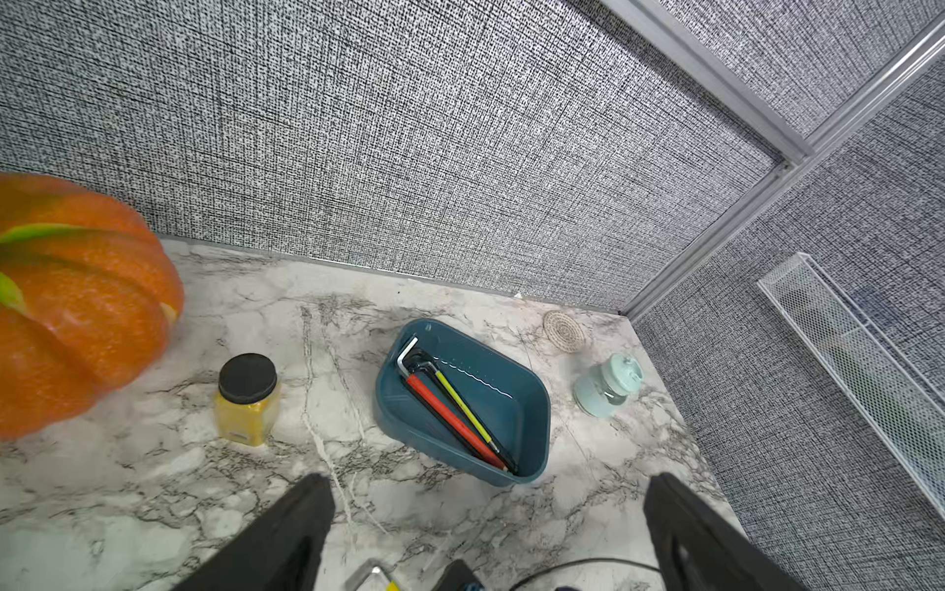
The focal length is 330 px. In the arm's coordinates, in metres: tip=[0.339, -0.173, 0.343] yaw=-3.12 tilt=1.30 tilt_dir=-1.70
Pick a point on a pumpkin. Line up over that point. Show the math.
Pumpkin: at (90, 281)
Going straight down, the gripper lands: below the image
Gap right in the image: about -0.243 m
Gap up in the image: about 0.163 m
Image right, in the arm's axes = (cos(yaw), sin(yaw)) = (cos(-3.12), sin(-3.12)) = (-1.000, -0.022)
Image up, in the arm's axes = (-sin(yaw), cos(yaw)) = (0.022, -1.000)
Move = gap right * image right + gap up * image up = -0.243 * (-1.000, -0.022) + 0.163 * (0.022, -1.000) = (0.247, -0.158) m
New position = tip + move = (0.339, -0.173) + (0.247, -0.158) = (0.586, -0.331) m
Distance to move = sqrt(0.247^2 + (-0.158)^2) = 0.293 m
Lined up already (within 0.02 m)? 0.293 >= 0.02, so no
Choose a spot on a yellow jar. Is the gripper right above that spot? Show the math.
Yellow jar: at (247, 395)
Going straight down, the gripper lands: below the image
Gap right in the image: about -0.111 m
Gap up in the image: about 0.119 m
Image right, in the arm's axes = (cos(yaw), sin(yaw)) = (cos(-3.12), sin(-3.12)) = (-1.000, -0.022)
Image up, in the arm's axes = (-sin(yaw), cos(yaw)) = (0.022, -1.000)
Move = gap right * image right + gap up * image up = -0.111 * (-1.000, -0.022) + 0.119 * (0.022, -1.000) = (0.114, -0.117) m
New position = tip + move = (0.339, -0.173) + (0.114, -0.117) = (0.453, -0.290) m
Distance to move = sqrt(0.114^2 + (-0.117)^2) = 0.163 m
Lined up (within 0.02 m)? 0.163 >= 0.02, so no
